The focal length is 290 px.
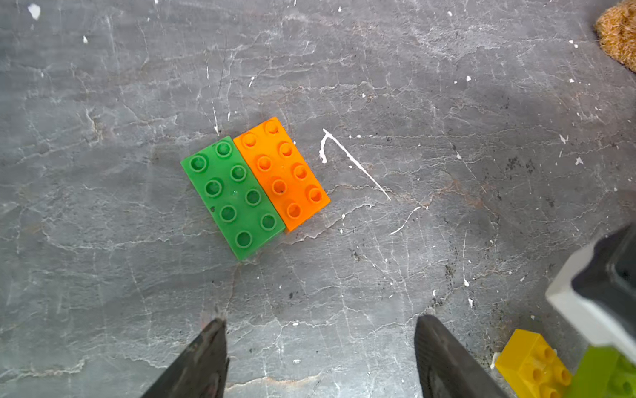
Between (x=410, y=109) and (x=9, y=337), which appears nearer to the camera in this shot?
(x=9, y=337)

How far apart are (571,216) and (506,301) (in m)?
0.106

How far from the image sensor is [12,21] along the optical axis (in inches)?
6.96

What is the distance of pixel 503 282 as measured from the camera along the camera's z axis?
8.63 inches

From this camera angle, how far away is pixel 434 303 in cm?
20.3

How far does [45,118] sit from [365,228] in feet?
0.685

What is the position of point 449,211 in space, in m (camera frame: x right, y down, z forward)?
(0.102, 0.008, 0.221)

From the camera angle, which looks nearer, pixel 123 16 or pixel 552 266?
pixel 123 16

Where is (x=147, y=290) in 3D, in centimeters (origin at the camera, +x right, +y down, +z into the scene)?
(-9.5, 4.7, 16.6)

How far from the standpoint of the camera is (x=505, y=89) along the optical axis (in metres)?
0.264

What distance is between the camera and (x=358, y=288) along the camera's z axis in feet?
0.633

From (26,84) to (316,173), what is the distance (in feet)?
0.604

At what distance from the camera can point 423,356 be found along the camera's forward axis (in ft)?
0.283

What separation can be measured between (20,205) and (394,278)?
22.4cm

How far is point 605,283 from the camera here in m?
0.110

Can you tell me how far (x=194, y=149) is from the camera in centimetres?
18.7

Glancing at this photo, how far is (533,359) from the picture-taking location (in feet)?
0.631

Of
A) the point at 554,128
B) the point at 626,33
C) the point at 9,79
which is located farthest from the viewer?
the point at 626,33

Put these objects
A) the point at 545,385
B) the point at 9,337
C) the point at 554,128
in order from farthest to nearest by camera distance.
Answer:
the point at 554,128 → the point at 545,385 → the point at 9,337

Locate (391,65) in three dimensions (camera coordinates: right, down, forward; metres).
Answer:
(0.064, -0.109, 0.238)

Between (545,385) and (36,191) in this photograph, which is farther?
(545,385)

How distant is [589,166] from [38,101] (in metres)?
0.441

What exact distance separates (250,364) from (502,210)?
215mm
